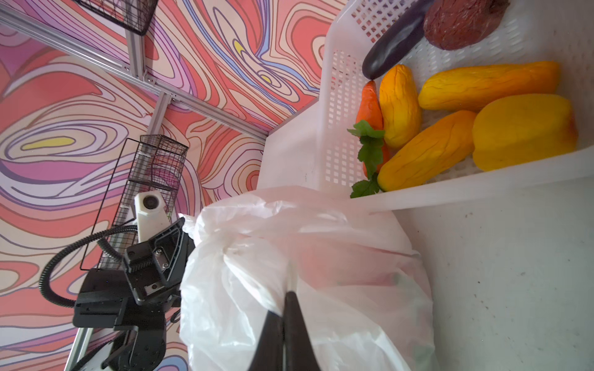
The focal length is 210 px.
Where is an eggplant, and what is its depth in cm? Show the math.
Location: (403, 35)
Opposite edges: (389, 28), (411, 49)
Apparent size = sqrt((411 - 389)^2 + (49 - 28)^2) = 30 px
Physical size ≈ 4.7 cm
Depth = focal length * physical size / apparent size = 210 * 4.7 / 30 = 32.9 cm
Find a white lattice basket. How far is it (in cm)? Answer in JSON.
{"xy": [527, 41], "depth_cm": 21.8}
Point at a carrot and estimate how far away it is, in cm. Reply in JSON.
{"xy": [370, 111], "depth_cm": 31.0}
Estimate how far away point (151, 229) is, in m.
0.32
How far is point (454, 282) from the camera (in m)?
0.23
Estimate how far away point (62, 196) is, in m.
0.56
